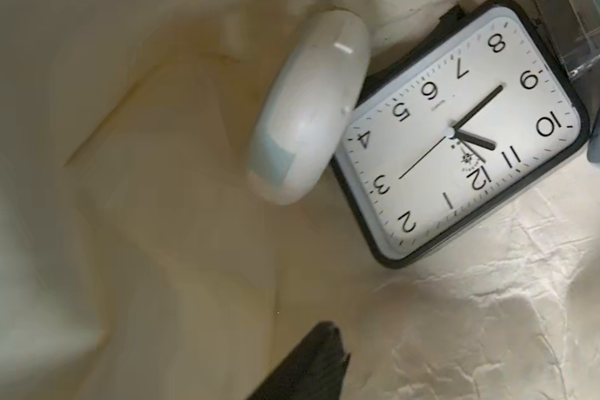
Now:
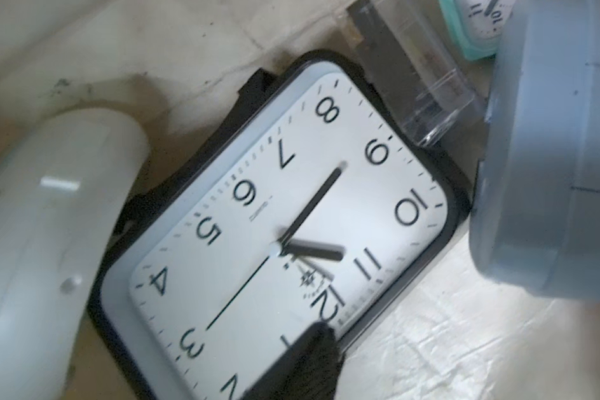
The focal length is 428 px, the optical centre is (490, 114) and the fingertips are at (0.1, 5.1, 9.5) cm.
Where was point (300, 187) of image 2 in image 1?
[469, 94]
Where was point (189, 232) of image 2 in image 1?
[387, 110]
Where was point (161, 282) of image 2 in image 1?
[365, 139]
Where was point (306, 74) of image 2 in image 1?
[487, 14]
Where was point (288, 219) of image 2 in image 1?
[458, 115]
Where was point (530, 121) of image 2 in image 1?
out of view
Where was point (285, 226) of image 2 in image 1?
[455, 120]
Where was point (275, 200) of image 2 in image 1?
[450, 100]
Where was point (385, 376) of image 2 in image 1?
[501, 245]
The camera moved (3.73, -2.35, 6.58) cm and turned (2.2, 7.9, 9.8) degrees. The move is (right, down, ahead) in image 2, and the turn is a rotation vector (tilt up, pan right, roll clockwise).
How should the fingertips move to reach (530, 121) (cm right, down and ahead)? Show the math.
Match in image 1: out of view, so can't triangulate
Estimated depth ≈ 13.7 cm
Right of the camera = (x - centre x) × depth / focal length = (530 - 490) × 13.7 / 428 = 1.3 cm
Down from the camera = (y - centre y) × depth / focal length = (121 - 114) × 13.7 / 428 = 0.2 cm
From the fingertips = (right, down, depth) - fingertips = (1.3, 0.2, 13.7) - (0.1, 5.1, 9.5) = (1.2, -4.9, 4.2) cm
Between the fingers? no
